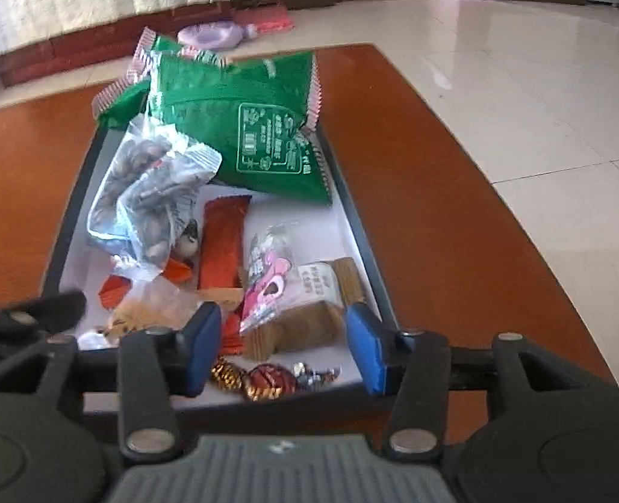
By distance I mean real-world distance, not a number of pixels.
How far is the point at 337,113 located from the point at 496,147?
912mm

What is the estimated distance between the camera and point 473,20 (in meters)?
1.922

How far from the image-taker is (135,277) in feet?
0.734

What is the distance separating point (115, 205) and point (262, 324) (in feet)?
0.399

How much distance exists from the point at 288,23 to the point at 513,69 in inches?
38.99

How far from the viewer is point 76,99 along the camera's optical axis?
0.457m

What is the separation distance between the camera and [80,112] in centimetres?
43.4

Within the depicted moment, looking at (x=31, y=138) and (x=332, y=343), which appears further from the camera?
(x=31, y=138)

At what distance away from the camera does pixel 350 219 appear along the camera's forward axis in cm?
25.0

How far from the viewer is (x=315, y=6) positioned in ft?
6.852

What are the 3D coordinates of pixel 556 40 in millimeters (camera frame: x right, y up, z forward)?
(1218, 984, 1772)

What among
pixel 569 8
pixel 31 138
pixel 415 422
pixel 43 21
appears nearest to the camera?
pixel 415 422

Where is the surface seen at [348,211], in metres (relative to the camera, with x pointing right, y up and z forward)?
(0.022, 0.022, 0.253)

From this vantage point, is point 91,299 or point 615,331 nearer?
point 91,299

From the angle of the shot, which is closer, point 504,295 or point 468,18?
point 504,295

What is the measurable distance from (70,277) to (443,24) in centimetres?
210.0

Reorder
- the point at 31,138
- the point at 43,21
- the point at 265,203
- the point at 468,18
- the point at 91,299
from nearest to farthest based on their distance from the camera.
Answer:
1. the point at 91,299
2. the point at 265,203
3. the point at 31,138
4. the point at 43,21
5. the point at 468,18

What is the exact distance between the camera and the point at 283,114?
0.899 ft

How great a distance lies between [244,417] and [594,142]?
1.401 m

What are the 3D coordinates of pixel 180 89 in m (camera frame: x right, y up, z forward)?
(-0.081, 0.102, 0.264)

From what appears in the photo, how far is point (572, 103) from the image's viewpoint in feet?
4.367

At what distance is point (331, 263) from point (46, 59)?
2.035 m

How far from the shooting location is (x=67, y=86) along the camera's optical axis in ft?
5.280
